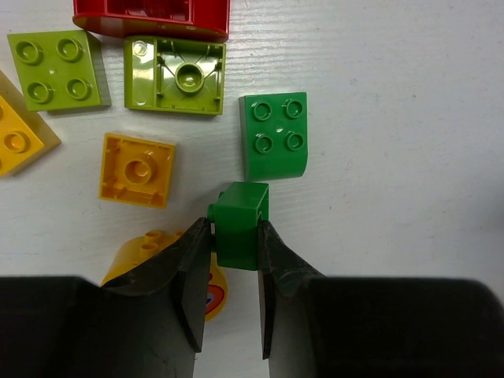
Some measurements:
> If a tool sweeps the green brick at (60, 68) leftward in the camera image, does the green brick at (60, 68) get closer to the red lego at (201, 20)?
no
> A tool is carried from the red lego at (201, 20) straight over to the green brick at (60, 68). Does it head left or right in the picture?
left
